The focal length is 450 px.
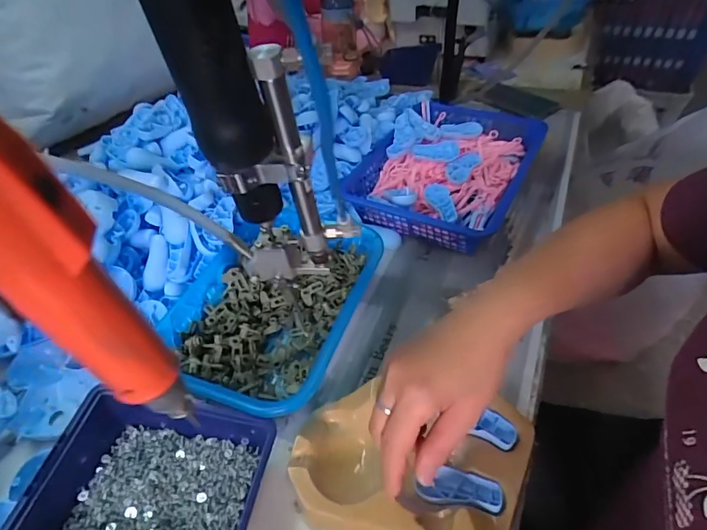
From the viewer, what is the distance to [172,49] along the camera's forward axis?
0.627 feet

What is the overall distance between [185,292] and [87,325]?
13.78 inches

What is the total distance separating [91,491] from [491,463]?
325mm

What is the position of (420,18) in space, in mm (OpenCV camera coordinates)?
(143, -529, 965)

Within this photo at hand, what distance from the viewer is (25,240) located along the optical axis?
154mm

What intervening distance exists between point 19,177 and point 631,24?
1674 mm

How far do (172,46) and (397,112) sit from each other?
0.58m

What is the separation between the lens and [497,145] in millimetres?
706

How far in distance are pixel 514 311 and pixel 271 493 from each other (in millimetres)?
260

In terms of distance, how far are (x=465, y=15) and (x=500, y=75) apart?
0.447 ft

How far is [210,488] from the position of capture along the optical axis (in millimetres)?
378

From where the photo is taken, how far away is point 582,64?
36.38 inches

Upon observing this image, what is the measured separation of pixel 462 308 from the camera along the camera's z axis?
330mm

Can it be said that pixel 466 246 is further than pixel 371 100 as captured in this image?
No

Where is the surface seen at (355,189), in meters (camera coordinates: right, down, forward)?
(0.003, -0.108, 0.641)

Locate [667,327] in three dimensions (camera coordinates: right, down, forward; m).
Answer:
(0.820, 0.164, 1.176)

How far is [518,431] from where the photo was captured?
0.38m

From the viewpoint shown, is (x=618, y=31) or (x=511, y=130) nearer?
(x=511, y=130)

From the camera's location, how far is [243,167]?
0.23 metres

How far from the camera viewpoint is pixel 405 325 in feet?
1.68

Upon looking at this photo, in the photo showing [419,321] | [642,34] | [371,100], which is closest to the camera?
[419,321]

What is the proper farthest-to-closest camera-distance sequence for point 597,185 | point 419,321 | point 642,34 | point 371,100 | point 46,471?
point 642,34
point 597,185
point 371,100
point 419,321
point 46,471
